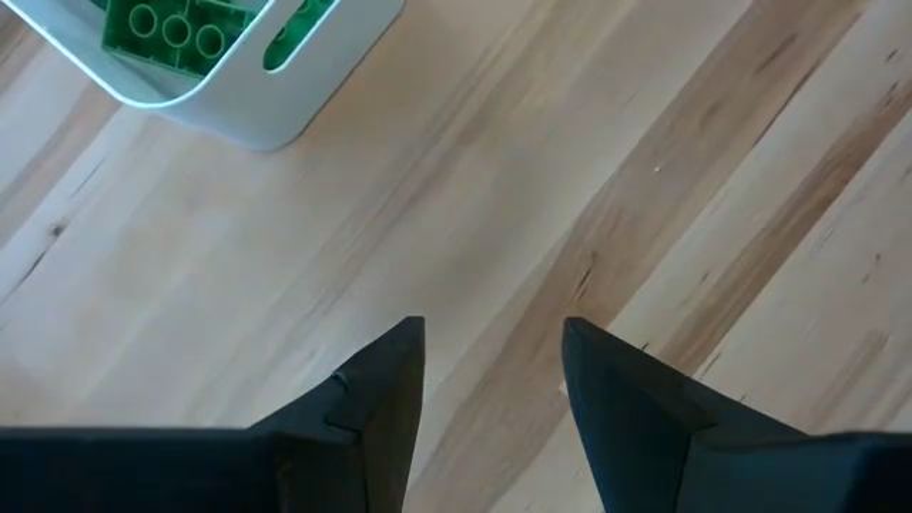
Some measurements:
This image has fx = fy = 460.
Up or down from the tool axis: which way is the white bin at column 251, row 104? up
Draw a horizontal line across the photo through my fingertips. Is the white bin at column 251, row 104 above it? yes
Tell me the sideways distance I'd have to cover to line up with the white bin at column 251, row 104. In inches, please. 3.7 inches to the left
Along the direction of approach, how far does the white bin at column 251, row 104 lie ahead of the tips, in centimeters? 9.7 centimeters
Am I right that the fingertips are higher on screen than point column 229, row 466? yes
